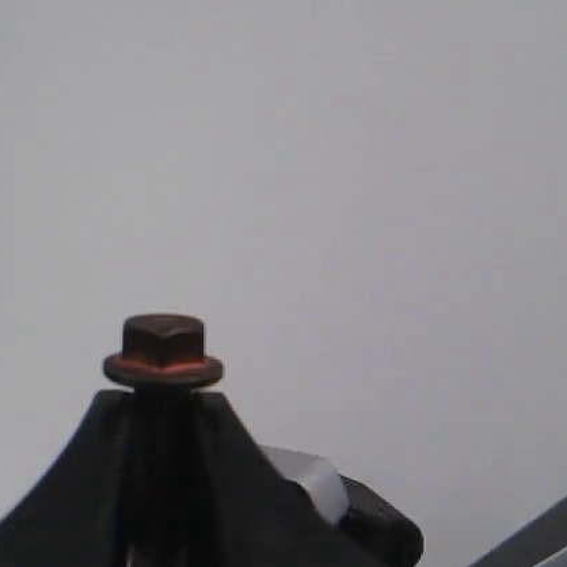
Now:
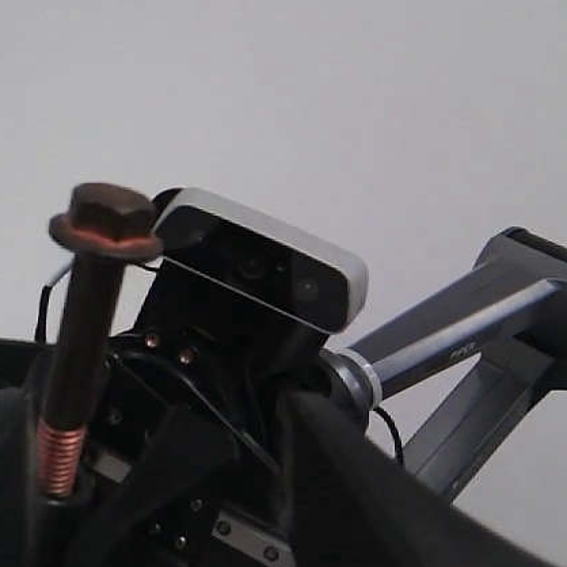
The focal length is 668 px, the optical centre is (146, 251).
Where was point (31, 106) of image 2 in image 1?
[119, 264]
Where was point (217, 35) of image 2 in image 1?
[299, 187]
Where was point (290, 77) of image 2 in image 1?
[379, 223]
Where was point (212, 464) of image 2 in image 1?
moved
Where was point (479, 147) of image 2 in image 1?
out of view
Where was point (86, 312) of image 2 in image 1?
moved
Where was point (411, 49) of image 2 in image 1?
[508, 188]
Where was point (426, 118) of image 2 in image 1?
[537, 258]
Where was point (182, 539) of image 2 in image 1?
moved
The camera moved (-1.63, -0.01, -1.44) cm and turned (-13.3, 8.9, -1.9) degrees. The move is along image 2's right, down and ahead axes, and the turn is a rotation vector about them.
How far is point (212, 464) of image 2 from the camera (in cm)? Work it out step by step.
Match in image 1: it moved, so can't triangulate
Estimated depth ≈ 17.5 cm
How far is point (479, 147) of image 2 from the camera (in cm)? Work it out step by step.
Match in image 1: out of view, so can't triangulate
Estimated depth ≈ 61.5 cm
